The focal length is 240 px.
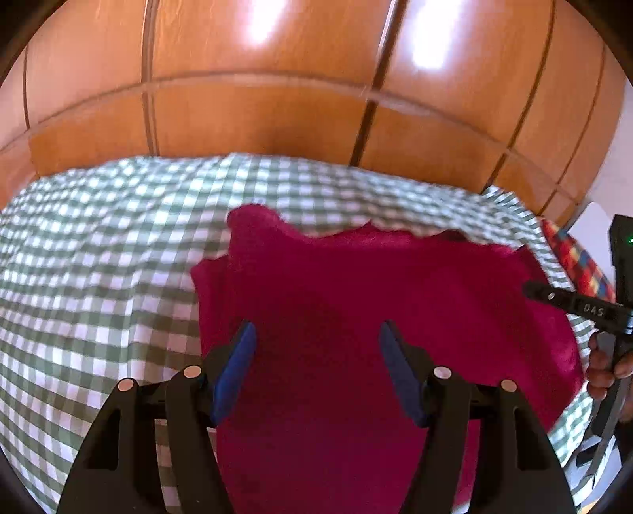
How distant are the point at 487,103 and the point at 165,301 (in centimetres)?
64.1

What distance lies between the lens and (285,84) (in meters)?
0.31

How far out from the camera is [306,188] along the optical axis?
1.033ft

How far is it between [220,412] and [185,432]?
0.062ft

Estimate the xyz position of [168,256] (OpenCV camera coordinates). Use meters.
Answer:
(-0.148, -0.009, 0.210)

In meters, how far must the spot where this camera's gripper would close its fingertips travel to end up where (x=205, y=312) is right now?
0.08

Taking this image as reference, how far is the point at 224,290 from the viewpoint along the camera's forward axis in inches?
6.81

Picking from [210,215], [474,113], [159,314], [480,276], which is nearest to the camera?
[159,314]

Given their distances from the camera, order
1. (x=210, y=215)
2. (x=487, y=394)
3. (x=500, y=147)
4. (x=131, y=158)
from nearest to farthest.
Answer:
(x=487, y=394) < (x=210, y=215) < (x=131, y=158) < (x=500, y=147)

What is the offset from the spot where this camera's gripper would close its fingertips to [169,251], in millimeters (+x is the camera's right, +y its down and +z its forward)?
(-149, -49, 84)

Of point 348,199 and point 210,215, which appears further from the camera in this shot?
point 348,199

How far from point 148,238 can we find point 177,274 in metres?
0.07

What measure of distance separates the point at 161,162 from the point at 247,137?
0.517 feet

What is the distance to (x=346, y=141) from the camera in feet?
1.34

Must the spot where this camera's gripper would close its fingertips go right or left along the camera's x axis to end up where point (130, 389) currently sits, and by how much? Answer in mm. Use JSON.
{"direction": "left", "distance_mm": 63}

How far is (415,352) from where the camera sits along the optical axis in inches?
3.31

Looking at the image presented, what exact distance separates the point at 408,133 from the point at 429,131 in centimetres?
4.9

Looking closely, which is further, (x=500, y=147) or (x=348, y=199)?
(x=500, y=147)

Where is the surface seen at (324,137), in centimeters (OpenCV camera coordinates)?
(1.4, -23.3, 39.8)

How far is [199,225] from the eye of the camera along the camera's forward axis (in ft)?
0.80

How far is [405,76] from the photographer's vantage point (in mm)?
309

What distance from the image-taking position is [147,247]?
8.46 inches

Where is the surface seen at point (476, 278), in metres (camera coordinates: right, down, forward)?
(0.166, 0.013, 0.213)

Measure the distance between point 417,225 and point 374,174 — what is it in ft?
0.44

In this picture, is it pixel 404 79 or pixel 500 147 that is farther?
pixel 500 147

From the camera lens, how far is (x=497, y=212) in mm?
428

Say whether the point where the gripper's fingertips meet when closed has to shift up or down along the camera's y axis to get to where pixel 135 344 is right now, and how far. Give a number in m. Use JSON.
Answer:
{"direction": "down", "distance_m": 0.026}
